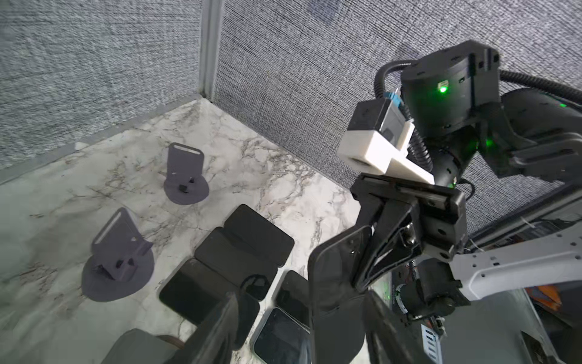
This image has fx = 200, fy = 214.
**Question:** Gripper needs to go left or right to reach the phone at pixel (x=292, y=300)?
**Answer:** left

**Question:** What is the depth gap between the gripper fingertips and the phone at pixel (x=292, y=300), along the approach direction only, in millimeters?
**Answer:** 190 mm

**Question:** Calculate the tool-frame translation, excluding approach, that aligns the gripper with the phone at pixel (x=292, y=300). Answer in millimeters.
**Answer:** left: 11 mm; down: 259 mm

